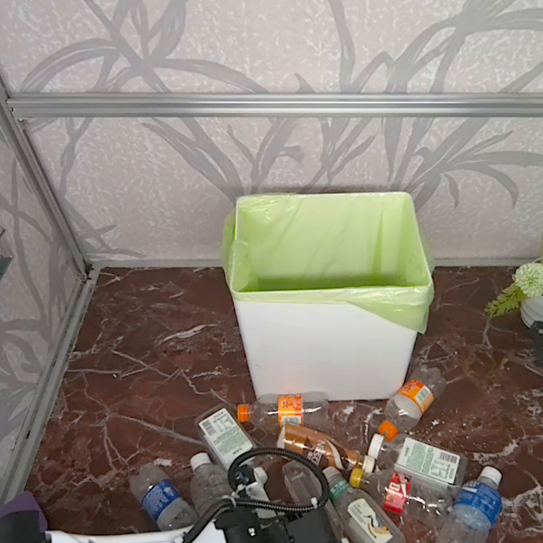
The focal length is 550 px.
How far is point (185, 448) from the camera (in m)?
0.956
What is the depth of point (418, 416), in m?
0.972
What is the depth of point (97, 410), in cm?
100.2
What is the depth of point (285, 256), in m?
0.995
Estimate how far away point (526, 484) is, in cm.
91.7
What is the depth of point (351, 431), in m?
0.978
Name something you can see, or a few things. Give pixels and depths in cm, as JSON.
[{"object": "white bin with green liner", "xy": [332, 292], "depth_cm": 76.6}]
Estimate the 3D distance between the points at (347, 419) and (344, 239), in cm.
32.3
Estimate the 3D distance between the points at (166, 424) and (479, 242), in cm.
78.4
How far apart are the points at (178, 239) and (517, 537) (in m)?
0.896
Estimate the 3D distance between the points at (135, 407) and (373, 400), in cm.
43.9
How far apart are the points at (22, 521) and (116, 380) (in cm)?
61.5
